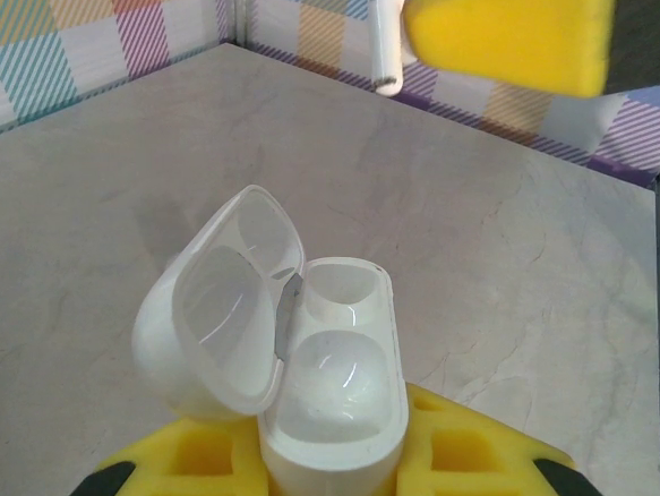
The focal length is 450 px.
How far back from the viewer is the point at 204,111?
0.595 metres

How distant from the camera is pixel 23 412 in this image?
0.287 m

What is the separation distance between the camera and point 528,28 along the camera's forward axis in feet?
0.260

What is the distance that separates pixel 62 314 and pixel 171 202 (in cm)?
15.5

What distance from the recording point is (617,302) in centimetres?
42.4

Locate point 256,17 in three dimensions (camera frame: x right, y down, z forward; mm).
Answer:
(-135, -423, 808)

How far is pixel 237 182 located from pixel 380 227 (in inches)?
6.49

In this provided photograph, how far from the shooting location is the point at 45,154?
487 mm

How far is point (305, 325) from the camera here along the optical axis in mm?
79

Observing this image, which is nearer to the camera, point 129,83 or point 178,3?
point 129,83

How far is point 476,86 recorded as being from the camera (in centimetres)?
69.2

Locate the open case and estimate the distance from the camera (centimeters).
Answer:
(333,392), 6.6 centimeters

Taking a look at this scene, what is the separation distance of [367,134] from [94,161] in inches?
13.26

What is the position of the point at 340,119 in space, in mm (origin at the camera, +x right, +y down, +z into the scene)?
(14, -180, 622)

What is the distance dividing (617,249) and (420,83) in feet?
1.330

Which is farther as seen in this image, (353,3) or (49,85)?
(353,3)

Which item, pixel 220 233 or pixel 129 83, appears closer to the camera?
pixel 220 233

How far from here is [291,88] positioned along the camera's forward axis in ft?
2.214
